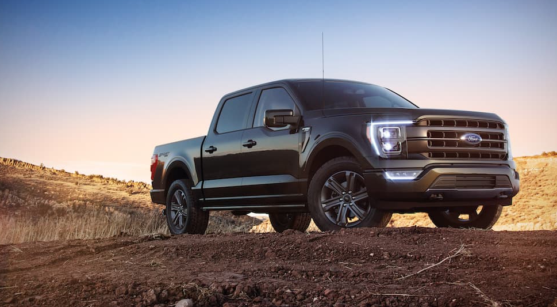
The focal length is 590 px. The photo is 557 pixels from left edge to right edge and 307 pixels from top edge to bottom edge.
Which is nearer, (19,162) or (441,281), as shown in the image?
(441,281)

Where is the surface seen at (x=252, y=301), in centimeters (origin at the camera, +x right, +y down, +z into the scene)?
(-19, 106, 422)

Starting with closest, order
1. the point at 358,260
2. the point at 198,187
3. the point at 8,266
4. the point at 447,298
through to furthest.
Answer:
the point at 447,298 < the point at 358,260 < the point at 8,266 < the point at 198,187

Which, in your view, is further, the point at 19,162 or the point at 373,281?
the point at 19,162

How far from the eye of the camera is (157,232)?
12113mm

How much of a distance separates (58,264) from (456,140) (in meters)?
4.93

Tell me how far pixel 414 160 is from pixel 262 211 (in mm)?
2696

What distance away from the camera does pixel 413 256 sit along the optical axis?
553 centimetres

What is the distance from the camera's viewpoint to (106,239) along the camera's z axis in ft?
29.7

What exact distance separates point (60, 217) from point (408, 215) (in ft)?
32.9

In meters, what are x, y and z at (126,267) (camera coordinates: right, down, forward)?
(-1.56, 1.17, 6.07)

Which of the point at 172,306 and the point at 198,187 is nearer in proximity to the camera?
the point at 172,306

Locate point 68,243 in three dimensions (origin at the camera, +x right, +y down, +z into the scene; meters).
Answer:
(-3.15, 1.34, 8.86)

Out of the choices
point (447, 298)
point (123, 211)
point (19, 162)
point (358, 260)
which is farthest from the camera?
point (19, 162)

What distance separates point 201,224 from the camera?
9975mm

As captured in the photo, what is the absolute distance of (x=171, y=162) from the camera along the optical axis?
10602 millimetres

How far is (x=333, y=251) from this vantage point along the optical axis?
5.85m

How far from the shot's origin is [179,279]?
4989 mm

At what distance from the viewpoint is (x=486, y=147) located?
7336mm

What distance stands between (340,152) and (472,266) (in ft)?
8.85

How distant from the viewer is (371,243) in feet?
19.6

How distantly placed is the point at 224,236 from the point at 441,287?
4212 mm

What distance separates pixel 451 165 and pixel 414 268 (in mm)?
2043
